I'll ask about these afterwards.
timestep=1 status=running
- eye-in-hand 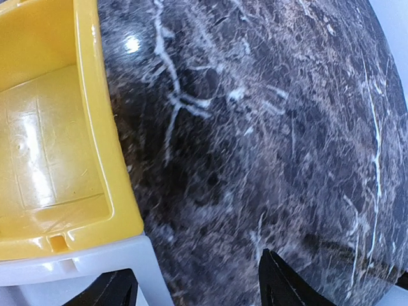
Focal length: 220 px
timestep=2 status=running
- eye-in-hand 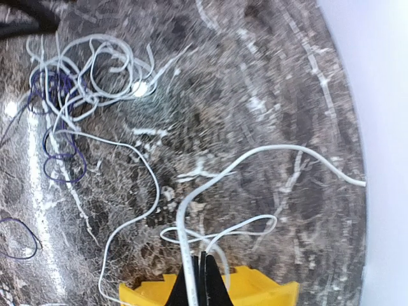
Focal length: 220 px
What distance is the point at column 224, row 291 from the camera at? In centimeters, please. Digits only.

6.5

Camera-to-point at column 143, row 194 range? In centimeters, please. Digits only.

22.7

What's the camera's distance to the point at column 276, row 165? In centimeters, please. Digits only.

27.8

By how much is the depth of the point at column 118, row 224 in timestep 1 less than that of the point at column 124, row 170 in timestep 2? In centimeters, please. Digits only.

15.1

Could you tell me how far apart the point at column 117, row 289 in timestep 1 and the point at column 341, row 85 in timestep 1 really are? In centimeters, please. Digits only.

26.3

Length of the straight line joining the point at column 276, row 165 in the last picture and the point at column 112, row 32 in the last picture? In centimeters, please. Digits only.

27.6

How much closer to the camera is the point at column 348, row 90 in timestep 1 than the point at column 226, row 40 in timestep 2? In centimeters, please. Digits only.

7.8

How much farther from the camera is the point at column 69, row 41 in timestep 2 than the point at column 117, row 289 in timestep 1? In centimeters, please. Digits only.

14.6

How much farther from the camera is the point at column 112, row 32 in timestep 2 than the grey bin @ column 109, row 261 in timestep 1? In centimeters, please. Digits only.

16.3

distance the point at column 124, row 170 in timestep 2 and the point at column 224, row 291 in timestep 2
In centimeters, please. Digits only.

18.5

